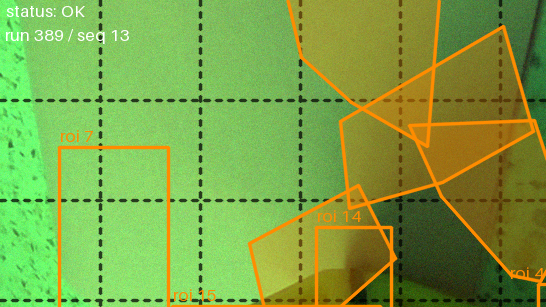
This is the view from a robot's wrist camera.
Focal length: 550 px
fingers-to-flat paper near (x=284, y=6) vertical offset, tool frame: up: 4.8 cm
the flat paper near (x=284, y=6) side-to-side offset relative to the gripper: left: 1.2 cm
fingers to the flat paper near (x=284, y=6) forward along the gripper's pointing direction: 0.9 cm
